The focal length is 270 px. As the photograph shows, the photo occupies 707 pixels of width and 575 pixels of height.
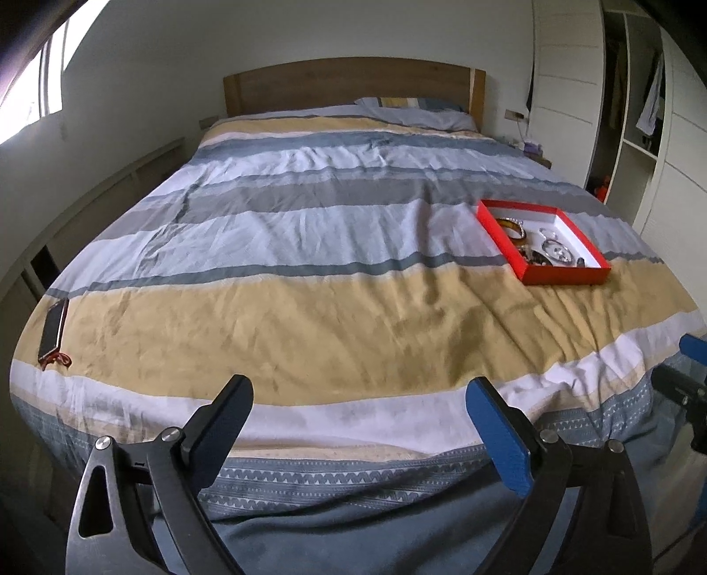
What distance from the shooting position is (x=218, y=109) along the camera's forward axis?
1444 millimetres

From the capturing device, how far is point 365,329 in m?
0.274

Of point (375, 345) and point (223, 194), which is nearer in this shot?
point (375, 345)

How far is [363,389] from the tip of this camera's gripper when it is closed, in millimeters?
106

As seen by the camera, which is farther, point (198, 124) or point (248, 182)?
point (198, 124)

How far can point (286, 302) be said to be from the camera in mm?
310

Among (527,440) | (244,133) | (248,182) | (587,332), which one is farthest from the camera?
(244,133)

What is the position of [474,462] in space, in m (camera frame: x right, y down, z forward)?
(0.081, 0.114, 0.157)

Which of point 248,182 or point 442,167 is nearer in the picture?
point 248,182

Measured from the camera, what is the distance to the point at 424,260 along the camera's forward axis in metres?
0.369

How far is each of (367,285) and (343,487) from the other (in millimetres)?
235

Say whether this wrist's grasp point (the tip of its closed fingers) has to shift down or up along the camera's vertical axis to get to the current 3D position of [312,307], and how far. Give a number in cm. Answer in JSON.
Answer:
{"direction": "up", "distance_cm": 2.8}

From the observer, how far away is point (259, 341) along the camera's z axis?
273 millimetres

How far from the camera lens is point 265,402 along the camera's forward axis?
0.220 meters

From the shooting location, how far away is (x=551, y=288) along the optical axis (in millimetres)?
330

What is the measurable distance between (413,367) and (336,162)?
693 mm

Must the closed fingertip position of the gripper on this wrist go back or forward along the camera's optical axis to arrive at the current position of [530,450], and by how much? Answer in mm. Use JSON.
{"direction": "back", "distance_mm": 72}

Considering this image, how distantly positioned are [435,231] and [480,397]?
1.255 feet

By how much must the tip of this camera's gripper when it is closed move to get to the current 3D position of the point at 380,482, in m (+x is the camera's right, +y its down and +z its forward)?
(0.014, 0.083, 0.019)

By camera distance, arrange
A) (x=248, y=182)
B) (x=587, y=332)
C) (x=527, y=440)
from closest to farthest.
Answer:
(x=527, y=440) < (x=587, y=332) < (x=248, y=182)

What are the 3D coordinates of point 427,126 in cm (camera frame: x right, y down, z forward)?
(41.0, -104.9, 135.4)

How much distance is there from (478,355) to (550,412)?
0.096 meters

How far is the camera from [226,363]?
250 millimetres

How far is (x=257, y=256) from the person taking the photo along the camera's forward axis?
0.377 meters

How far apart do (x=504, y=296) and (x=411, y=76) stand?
186.1cm

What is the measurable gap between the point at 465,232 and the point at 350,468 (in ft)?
1.329

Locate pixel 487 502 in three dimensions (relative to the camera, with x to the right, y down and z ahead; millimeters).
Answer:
(94, 147, 143)
